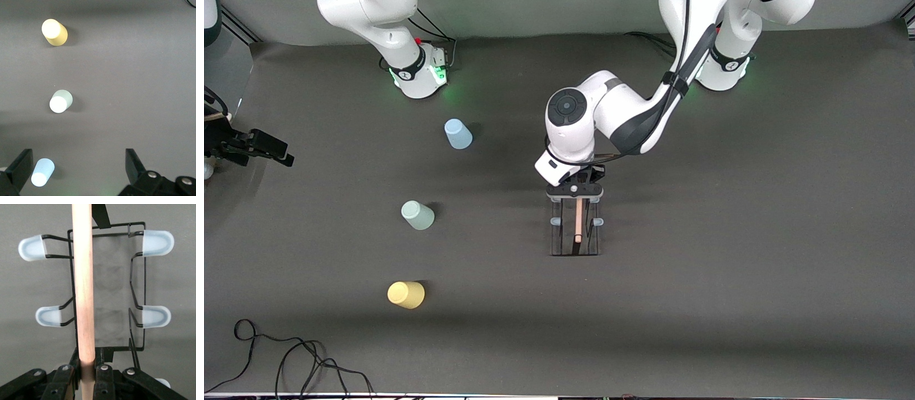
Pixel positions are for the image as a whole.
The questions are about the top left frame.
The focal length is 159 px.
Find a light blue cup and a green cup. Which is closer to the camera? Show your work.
Light blue cup: pixel (42, 172), depth ≈ 55.9 cm
Green cup: pixel (61, 101), depth ≈ 48.8 cm
Depths: 48.8 < 55.9
Closer to the camera: green cup
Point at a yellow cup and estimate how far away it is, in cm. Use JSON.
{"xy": [54, 32], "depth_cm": 46.6}
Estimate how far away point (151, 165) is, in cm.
62.9
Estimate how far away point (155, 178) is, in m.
0.100
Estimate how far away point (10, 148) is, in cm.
63.2
